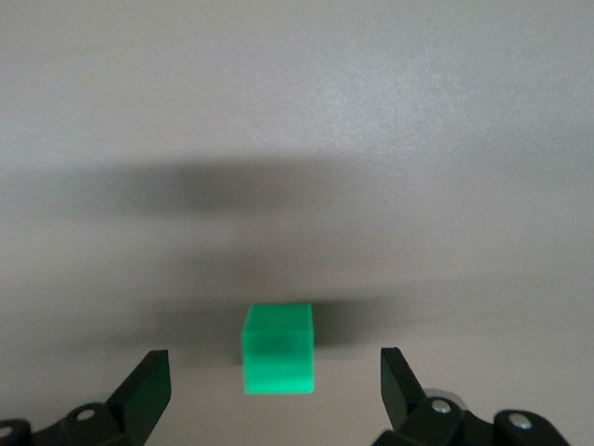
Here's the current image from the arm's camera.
Q: Using depth, how far is point (179, 20) from the green cube near (277, 348)?
A: About 16.7 centimetres
Q: Find the depth of point (87, 284).
A: About 20.3 centimetres
Q: What's the camera's distance to the green cube near (277, 348)?
A: About 17.4 centimetres
Q: Depth of point (572, 346) from the viewer?
A: About 21.1 centimetres
Q: I want to know how far point (572, 346) is from point (557, 266).
A: About 5.2 centimetres
Q: Which one's further back, point (464, 343) or point (179, 20)?
A: Point (464, 343)
Q: Find the distance between point (49, 400) and the camera.
A: About 21.8 centimetres
